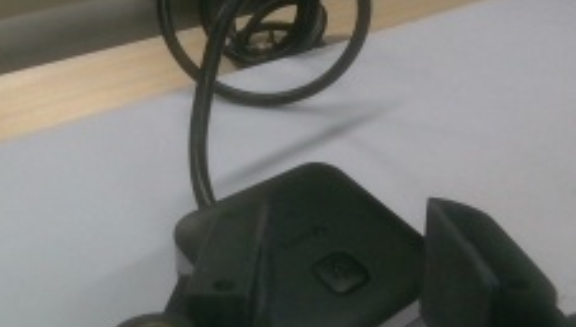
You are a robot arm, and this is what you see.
Prompt: Of the surface at [69, 115] and the surface at [189, 272], which has the smaller depth?
Response: The surface at [189, 272]

Prompt: Distance of the surface at [539, 95] from the lens? Use millimetres.
Response: 345 millimetres

Prompt: Based on this photo, what's the distance between the surface at [189, 272] and the surface at [379, 150]? Use millimetres.
Response: 165 millimetres

Prompt: From where this photo was taken, how far away is the surface at [379, 150]? Use millimetres.
Response: 284 millimetres

Prompt: Calculate the distance from the surface at [539, 95] to the surface at [69, 115]. Use millimetres.
Response: 284 millimetres

